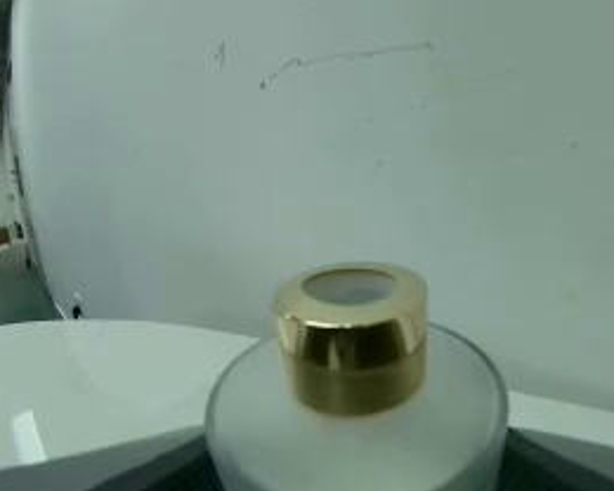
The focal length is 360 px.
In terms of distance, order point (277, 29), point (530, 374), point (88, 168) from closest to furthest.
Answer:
point (530, 374) → point (277, 29) → point (88, 168)

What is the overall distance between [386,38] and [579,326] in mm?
182

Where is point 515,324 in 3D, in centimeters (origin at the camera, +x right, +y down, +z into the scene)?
(10.8, 4.2, 16.3)

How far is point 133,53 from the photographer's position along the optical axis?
0.428 meters

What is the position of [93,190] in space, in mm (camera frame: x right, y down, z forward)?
(-457, -117, 714)

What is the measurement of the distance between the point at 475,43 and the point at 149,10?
398 mm

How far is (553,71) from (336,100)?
0.126 metres

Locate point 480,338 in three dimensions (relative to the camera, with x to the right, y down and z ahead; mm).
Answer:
(96, 53, 181)

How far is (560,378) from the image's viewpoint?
15.0 cm

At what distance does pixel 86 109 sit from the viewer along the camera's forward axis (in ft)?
2.137

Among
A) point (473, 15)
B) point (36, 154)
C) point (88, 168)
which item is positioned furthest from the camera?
point (36, 154)

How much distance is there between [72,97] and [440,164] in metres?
0.893

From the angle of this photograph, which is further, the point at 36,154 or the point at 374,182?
the point at 36,154

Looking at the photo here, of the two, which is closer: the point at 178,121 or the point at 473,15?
the point at 473,15

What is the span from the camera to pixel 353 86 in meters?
0.201

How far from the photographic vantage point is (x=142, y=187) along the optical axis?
486 mm

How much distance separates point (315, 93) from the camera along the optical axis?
22.3 cm

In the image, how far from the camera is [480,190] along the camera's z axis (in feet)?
0.530

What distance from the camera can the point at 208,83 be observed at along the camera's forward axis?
0.310 m

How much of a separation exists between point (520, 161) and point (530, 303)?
0.234 feet

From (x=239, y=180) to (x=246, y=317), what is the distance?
13.9 centimetres

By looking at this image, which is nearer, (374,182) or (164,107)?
(374,182)

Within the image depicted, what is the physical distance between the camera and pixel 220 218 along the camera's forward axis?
13.62 inches
